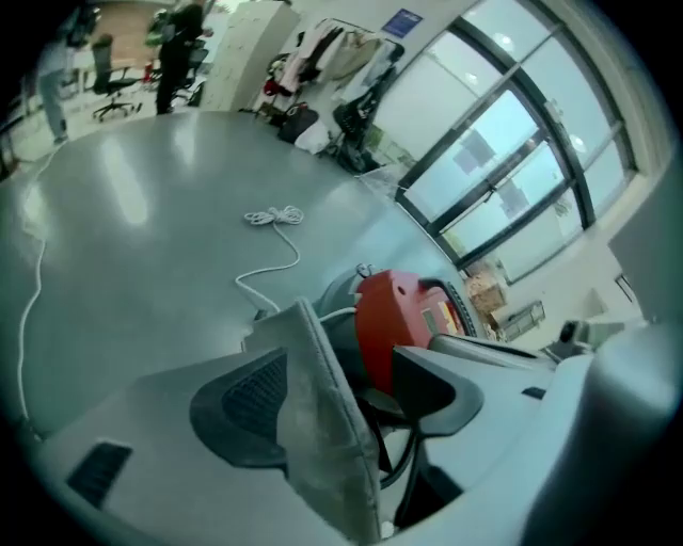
- Tell me the distance between the camera and the point at (x=383, y=157).
A) 1.96 m
B) 1.02 m
C) 0.53 m
- A
- Which object lies further away from the lens, the point at (x=382, y=189) or the vacuum cleaner seen at (x=397, y=321)?
A) the point at (x=382, y=189)
B) the vacuum cleaner seen at (x=397, y=321)
- A
- At what distance from the camera does the point at (x=387, y=129) appear?
A) 1.69 m
B) 0.95 m
- A
- Work out how far the point at (x=387, y=129) is from the vacuum cleaner seen at (x=397, y=321).
A) 2.53 m
B) 1.15 m
C) 3.76 m
D) 1.70 m
- A
- How far away does the point at (x=229, y=319) sit from the point where this was shot?
A) 0.40 m
B) 0.25 m
- A
